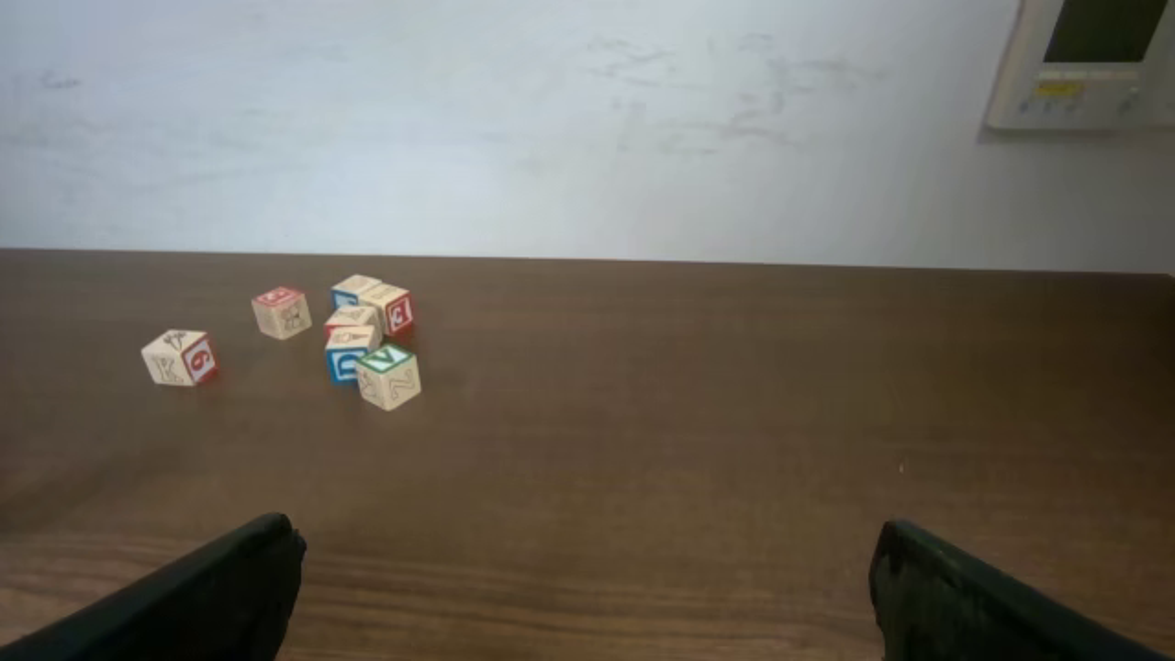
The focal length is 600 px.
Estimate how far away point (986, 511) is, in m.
0.33
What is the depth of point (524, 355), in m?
0.47
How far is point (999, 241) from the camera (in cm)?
60.2
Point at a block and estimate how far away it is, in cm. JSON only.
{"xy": [177, 357], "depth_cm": 41.6}
